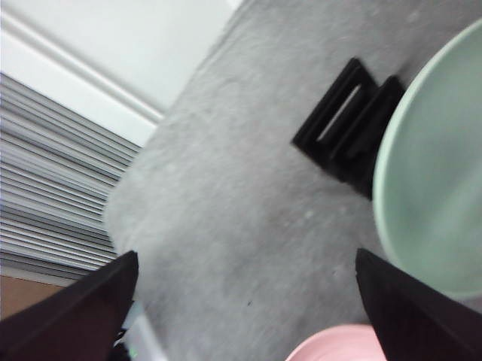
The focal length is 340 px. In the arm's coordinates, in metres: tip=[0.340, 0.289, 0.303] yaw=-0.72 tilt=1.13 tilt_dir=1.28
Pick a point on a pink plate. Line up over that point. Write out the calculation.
Pink plate: at (347, 342)
Spot straight below the gripper: (450, 347)
Error right in the picture ≈ -0.082 m
Error up in the picture ≈ 0.008 m
Picture right, in the arm's axes = (cos(yaw), sin(yaw)) = (cos(-0.72), sin(-0.72)) = (0.752, -0.659)
Picture up, in the arm's axes = (-sin(yaw), cos(yaw)) = (0.659, 0.752)
Move = error right * picture right + error up * picture up = -0.082 * (0.752, -0.659) + 0.008 * (0.659, 0.752) = (-0.056, 0.060) m
New position = tip + move = (0.340, 0.289) + (-0.056, 0.060) = (0.284, 0.349) m
Distance to move = sqrt((-0.056)^2 + 0.060^2) = 0.082 m
Lined up to begin with (within 0.02 m)? 0.082 >= 0.02, so no
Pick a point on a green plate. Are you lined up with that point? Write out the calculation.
Green plate: at (427, 178)
Spot straight below the gripper: (450, 347)
Error right in the picture ≈ 0.044 m (measured parallel to the ground, though from here the point appears left of the landing spot)
Error up in the picture ≈ 0.089 m
Picture right, in the arm's axes = (cos(yaw), sin(yaw)) = (cos(-0.72), sin(-0.72)) = (0.752, -0.659)
Picture up, in the arm's axes = (-sin(yaw), cos(yaw)) = (0.659, 0.752)
Move = error right * picture right + error up * picture up = 0.044 * (0.752, -0.659) + 0.089 * (0.659, 0.752) = (0.092, 0.038) m
New position = tip + move = (0.340, 0.289) + (0.092, 0.038) = (0.432, 0.327) m
Distance to move = sqrt(0.092^2 + 0.038^2) = 0.100 m
Lined up (within 0.02 m)? 0.100 >= 0.02, so no
